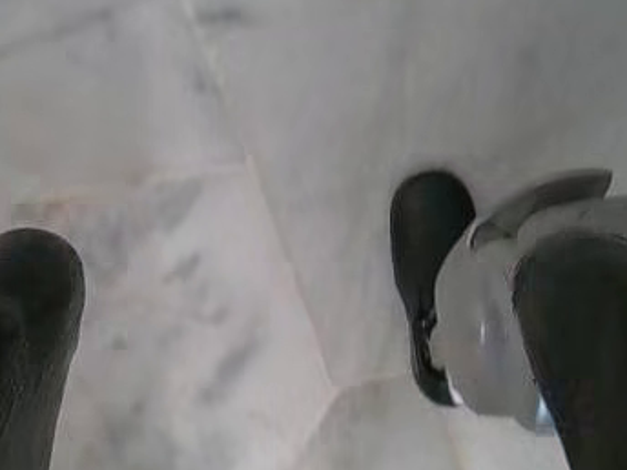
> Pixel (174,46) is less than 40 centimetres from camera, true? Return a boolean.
false
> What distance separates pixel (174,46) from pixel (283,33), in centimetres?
9.2 centimetres
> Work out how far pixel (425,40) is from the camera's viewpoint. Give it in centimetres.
60.2 centimetres
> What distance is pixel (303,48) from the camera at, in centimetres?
61.1 centimetres
